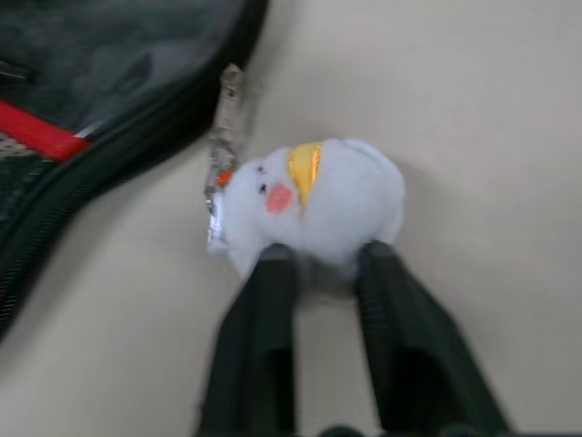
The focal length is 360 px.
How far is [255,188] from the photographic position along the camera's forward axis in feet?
0.31

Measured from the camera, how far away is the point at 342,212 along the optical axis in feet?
0.28

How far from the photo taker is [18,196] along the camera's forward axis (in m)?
0.11

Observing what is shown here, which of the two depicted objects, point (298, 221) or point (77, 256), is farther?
point (77, 256)

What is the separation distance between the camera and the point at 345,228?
0.09m

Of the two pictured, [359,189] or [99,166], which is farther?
[99,166]

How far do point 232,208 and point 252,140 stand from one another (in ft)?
0.13

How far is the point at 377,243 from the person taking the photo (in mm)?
88

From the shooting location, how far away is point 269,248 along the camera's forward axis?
0.09 meters

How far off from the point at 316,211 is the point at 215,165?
0.04 meters

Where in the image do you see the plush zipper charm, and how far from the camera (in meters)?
(313, 205), 0.087 meters

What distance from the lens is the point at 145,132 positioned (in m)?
0.12

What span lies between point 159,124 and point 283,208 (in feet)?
0.21

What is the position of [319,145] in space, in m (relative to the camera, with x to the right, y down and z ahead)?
(0.009, -0.020, 0.096)

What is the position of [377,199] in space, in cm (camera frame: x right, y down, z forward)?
(2.3, -0.5, 9.1)

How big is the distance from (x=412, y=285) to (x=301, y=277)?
0.03 metres

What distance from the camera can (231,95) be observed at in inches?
5.07
